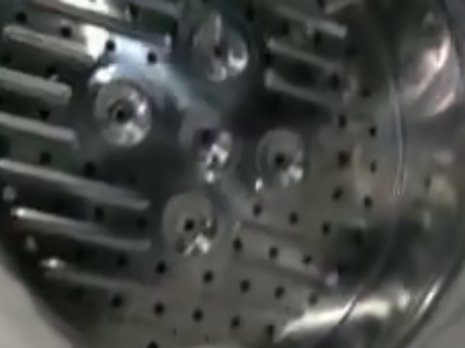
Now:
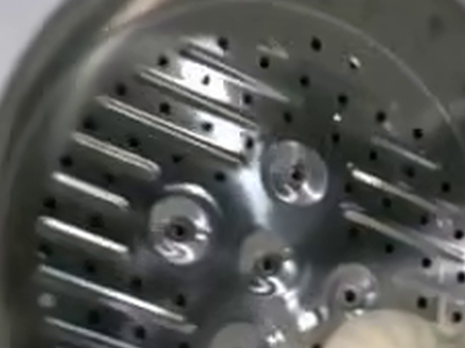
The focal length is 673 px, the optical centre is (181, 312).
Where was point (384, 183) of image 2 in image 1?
[297, 51]
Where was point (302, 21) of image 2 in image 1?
out of view
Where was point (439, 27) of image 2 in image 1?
out of view
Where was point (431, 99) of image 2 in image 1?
out of view
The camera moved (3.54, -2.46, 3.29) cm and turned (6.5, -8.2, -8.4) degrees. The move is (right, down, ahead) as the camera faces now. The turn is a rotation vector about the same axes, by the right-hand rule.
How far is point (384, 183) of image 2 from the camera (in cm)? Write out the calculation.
In image 1: (297, 51)
Lens distortion: small
With the camera's turn undone = (297, 51) rotated by (-6.5, 8.2, 8.4) degrees = (425, 154)
Parallax in x = 425 - 384 = 41 px
Pixels from centre = 425 - 181 = 244 px
Depth = (focal length × move right - pixels from centre × move ahead) / parallax = (673 × 3.54 - 244 × 3.29) / 41 = (2382.42 - 802.76) / 41 = 1579.66 / 41 = 38.5 cm
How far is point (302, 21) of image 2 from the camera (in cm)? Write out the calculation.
In image 1: out of view, so can't triangulate
Estimated depth ≈ 36.7 cm
